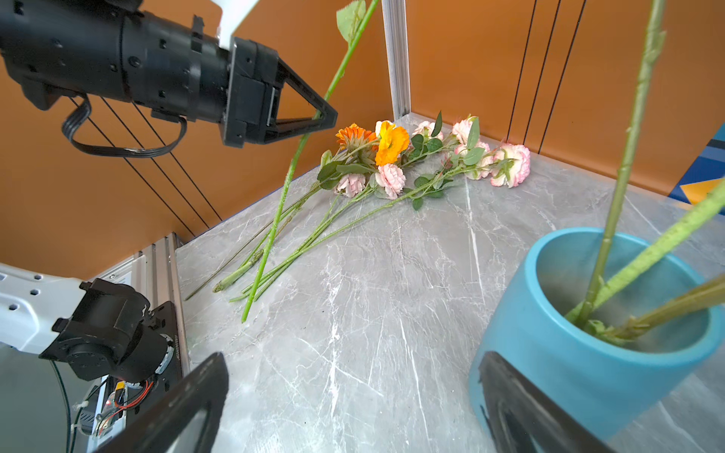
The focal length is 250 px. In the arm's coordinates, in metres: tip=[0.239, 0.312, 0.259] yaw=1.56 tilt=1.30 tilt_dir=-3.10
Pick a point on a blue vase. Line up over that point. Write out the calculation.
Blue vase: pixel (529, 313)
Going straight down, the gripper lands: below the picture
Error right in the picture ≈ 0.087 m
Error up in the picture ≈ 0.030 m
Picture right, in the arm's axes = (cos(yaw), sin(yaw)) = (cos(1.56), sin(1.56)) = (0.011, 1.000)
Picture up, in the arm's axes = (-sin(yaw), cos(yaw)) = (-1.000, 0.011)
Move = error right · picture right + error up · picture up = 0.087 · (0.011, 1.000) + 0.030 · (-1.000, 0.011) = (-0.029, 0.087) m
Target = tip + move = (0.239, 0.312) + (-0.029, 0.087) = (0.210, 0.399) m
Length of the move = √((-0.029)² + 0.087²) = 0.092 m
Lined up before the move (within 0.02 m)? 0.092 ≥ 0.02, so no
